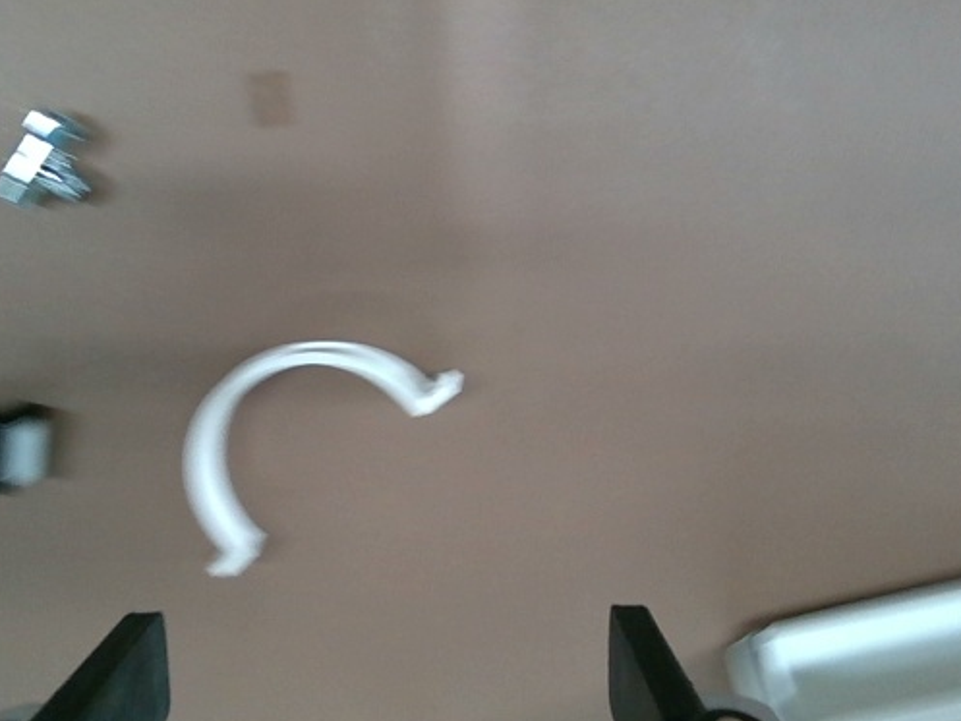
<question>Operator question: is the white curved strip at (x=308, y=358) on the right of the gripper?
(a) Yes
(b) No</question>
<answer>(b) No</answer>
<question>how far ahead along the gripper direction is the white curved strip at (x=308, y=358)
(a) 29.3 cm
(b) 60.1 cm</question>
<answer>(a) 29.3 cm</answer>
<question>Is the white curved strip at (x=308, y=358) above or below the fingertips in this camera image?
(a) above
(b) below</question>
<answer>(a) above</answer>
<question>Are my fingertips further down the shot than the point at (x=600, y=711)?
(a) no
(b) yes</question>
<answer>(a) no</answer>
